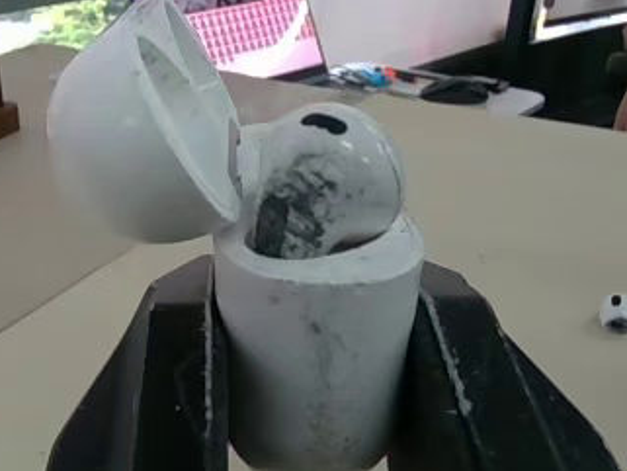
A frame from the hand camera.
[request] depth of the seated earbud at (323, 174)
[A] 1.5 inches
[B] 2.9 inches
[C] 5.4 inches
[D] 10.2 inches
[reply] B
[request] How much distance lies between the seated earbud at (323, 174) and the spot at (258, 43), point to point?
[A] 29.8 inches
[B] 42.7 inches
[reply] B
[request] Along the viewing direction, how far away is the spot at (139, 225)?
[A] 5.7 inches
[B] 2.8 inches
[reply] B
[request] Given the spot at (258, 43) and the spot at (79, 157), return the one farther from the camera.
[A] the spot at (79, 157)
[B] the spot at (258, 43)
[reply] B
[request] what is distance of the spot at (65, 169) to the camera
[A] 1.4 inches
[B] 2.7 inches
[C] 5.3 inches
[reply] B
[request] What's the camera depth reading for the spot at (198, 196)?
[A] 5.0 inches
[B] 2.7 inches
[C] 9.4 inches
[D] 17.6 inches
[reply] B
